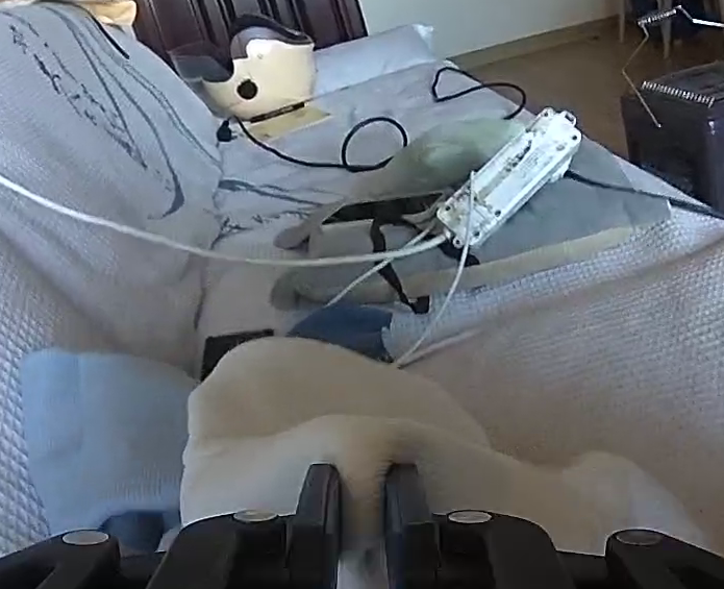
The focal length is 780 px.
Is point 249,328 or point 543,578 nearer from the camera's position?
point 543,578

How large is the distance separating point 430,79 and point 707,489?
4.396 ft

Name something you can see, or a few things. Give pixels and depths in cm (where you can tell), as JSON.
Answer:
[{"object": "white power strip", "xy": [516, 174], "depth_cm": 76.2}, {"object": "cream sweatshirt", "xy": [339, 414]}, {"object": "pale blue garment", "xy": [89, 424]}]

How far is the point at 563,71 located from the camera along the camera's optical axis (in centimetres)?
302.9

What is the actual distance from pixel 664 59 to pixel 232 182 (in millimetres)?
2238

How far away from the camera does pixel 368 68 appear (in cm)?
186.8

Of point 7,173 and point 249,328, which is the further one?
point 249,328

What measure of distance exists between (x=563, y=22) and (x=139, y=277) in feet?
10.715

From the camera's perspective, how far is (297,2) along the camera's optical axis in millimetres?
3432

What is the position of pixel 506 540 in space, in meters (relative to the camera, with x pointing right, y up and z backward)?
(0.019, -0.032, -0.098)

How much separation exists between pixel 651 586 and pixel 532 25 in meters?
3.757

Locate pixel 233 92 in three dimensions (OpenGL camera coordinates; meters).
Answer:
(-0.281, 0.444, -1.668)

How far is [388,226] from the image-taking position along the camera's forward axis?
82.1 cm

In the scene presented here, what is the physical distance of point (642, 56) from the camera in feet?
9.757

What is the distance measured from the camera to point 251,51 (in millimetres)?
1631

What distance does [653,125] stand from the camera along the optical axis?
1.143 m

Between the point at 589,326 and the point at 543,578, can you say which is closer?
the point at 543,578

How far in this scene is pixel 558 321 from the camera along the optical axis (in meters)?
0.682
